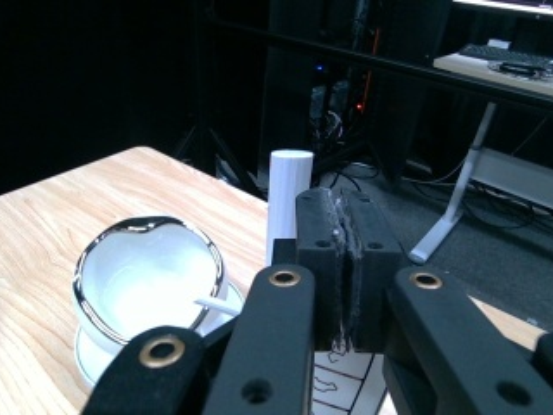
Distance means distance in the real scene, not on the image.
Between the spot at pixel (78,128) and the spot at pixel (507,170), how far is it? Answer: 157.8 cm
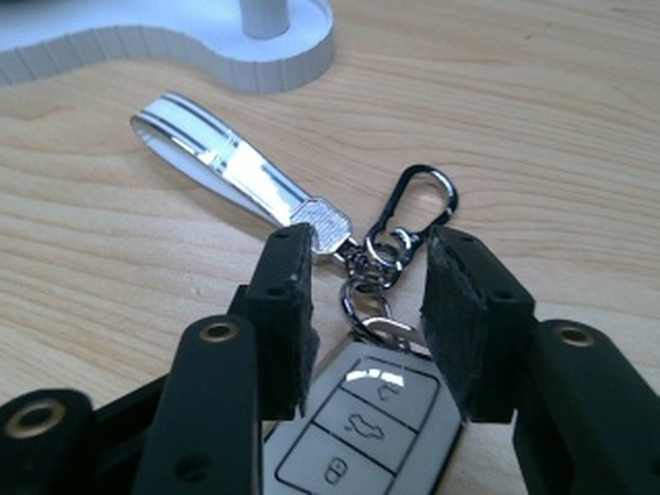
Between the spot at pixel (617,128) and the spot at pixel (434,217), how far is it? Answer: 8.8 cm
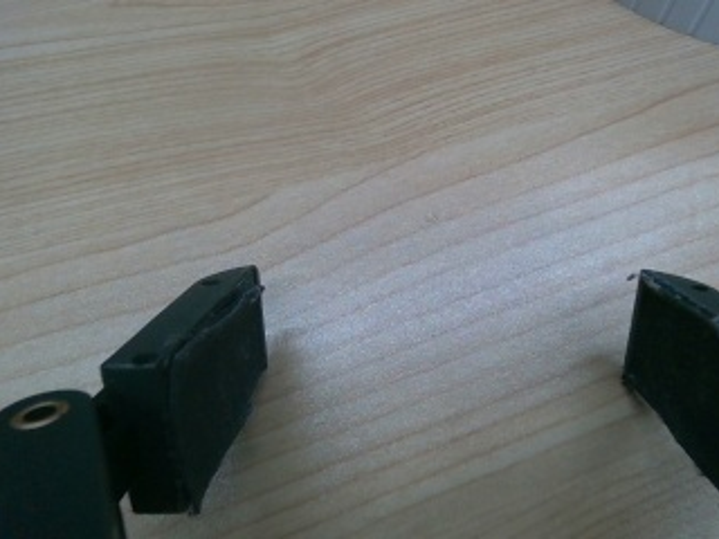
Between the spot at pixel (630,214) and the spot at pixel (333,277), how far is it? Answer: 8.0 cm
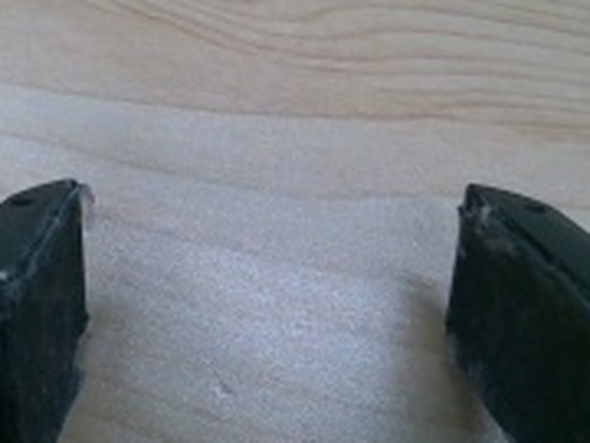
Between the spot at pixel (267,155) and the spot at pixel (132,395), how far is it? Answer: 4.6 cm
